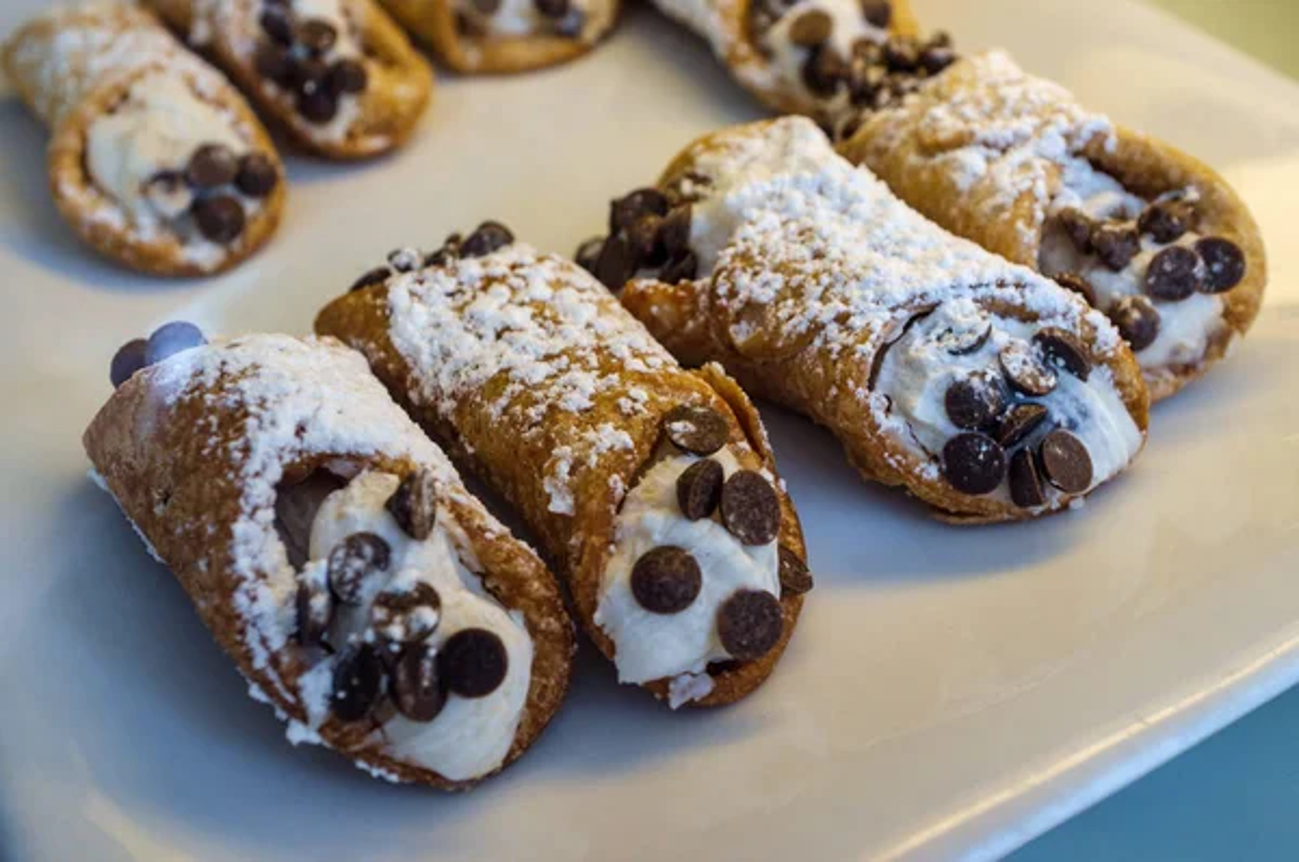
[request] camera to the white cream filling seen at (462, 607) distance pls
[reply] 25.2 cm
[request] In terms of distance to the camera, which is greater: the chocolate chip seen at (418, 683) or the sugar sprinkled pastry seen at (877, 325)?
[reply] The sugar sprinkled pastry
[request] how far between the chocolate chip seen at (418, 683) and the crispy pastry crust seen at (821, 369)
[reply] 7.9 cm
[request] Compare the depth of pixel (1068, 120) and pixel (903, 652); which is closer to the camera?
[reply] Pixel (903, 652)
